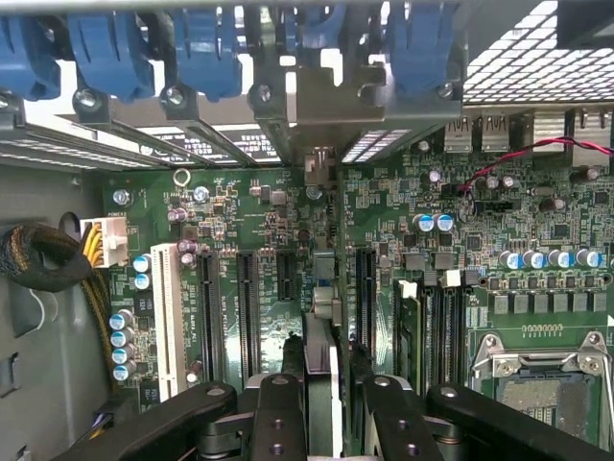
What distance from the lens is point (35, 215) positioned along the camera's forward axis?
157mm

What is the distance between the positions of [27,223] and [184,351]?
0.315ft

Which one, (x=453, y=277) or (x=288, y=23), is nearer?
(x=288, y=23)

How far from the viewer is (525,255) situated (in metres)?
0.196

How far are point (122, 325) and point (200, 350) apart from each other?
4.2cm

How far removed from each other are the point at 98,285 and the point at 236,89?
0.158 meters

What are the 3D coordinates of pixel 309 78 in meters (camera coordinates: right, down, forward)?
(0.001, -0.035, 0.085)

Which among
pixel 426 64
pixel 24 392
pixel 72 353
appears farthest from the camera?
pixel 72 353

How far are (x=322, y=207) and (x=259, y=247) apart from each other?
0.039 meters

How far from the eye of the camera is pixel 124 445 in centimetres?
7.6

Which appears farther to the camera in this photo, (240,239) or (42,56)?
(240,239)

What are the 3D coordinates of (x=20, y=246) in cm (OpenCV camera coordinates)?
(-10.4, 0.4, 13.6)

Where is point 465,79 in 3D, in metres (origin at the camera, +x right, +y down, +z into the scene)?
(0.037, -0.036, 0.086)

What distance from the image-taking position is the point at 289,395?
0.318 ft

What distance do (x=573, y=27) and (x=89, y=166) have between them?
0.586 ft

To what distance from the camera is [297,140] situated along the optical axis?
11.9 cm

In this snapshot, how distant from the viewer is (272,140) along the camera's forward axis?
121 millimetres

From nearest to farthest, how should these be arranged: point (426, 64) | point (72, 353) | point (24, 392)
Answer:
1. point (426, 64)
2. point (24, 392)
3. point (72, 353)

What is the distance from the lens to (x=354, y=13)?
75 millimetres

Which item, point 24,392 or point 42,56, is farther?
point 24,392

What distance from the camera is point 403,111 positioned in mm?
86

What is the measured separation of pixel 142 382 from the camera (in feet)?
0.661

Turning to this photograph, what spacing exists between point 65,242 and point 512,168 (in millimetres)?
216
